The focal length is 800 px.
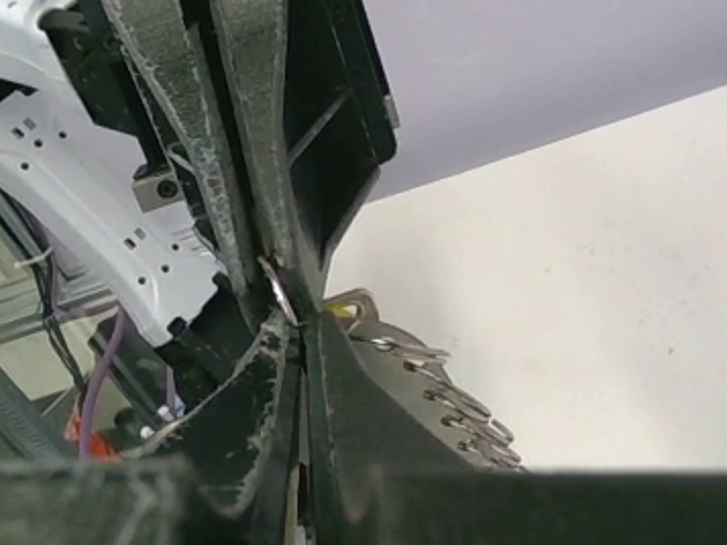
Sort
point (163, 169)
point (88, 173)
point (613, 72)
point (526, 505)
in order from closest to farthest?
1. point (526, 505)
2. point (163, 169)
3. point (88, 173)
4. point (613, 72)

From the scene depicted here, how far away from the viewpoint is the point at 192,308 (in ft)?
1.772

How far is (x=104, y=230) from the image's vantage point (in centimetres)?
52.3

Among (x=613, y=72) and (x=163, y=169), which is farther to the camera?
(x=613, y=72)

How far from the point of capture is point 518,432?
583mm

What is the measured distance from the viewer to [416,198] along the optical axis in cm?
81.6

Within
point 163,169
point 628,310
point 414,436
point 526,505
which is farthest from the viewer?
point 628,310

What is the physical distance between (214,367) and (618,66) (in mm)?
550

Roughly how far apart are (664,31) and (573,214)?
24.5cm

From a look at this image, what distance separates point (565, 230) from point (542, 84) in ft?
0.662

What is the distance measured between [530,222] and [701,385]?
0.741ft

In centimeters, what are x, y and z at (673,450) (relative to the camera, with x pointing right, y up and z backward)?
(20.3, -11.7, -54.0)

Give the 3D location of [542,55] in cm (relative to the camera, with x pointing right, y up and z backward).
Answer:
(18.4, 22.4, -81.9)

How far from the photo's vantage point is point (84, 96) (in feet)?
1.120

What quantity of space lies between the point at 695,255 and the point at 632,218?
0.069 m

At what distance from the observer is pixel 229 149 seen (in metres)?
0.161

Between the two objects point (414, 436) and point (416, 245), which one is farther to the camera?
point (416, 245)

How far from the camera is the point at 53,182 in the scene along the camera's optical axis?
513 mm

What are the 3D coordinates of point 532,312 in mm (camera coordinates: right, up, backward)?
(137, -32, -661)

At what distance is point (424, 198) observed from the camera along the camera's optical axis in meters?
0.811

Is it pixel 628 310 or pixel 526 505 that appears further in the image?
pixel 628 310

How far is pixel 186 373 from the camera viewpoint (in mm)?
544

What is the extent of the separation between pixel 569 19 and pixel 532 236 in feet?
0.785
